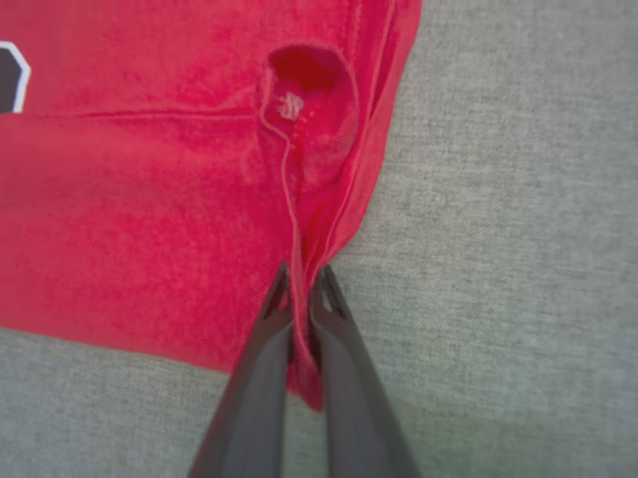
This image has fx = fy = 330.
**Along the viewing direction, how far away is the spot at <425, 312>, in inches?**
roughly 3.9 in

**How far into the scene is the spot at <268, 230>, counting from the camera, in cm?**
roughly 10.4 cm

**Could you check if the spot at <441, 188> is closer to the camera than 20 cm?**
yes

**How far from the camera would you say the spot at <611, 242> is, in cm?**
roughly 9.5 cm

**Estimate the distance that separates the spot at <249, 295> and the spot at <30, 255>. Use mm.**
roughly 88 mm

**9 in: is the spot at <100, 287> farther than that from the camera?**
no

